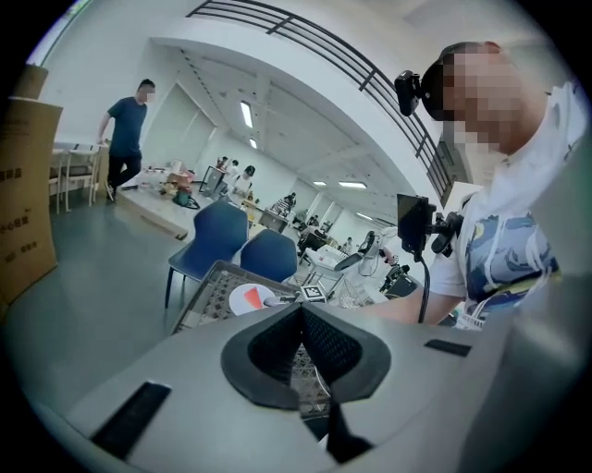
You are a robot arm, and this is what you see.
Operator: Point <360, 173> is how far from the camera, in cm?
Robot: 329.0 centimetres
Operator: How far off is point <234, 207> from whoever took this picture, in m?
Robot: 1.090 metres
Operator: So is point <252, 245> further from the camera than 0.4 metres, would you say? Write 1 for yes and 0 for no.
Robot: 1
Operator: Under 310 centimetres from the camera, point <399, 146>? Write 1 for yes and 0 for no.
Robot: 1
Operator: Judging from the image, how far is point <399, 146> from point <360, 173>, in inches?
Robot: 65.2 inches
